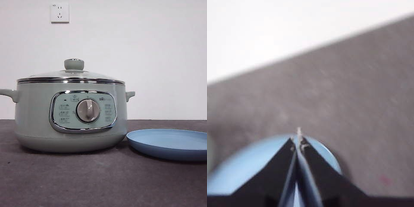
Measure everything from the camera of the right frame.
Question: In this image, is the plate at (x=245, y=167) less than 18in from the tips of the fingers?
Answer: Yep.

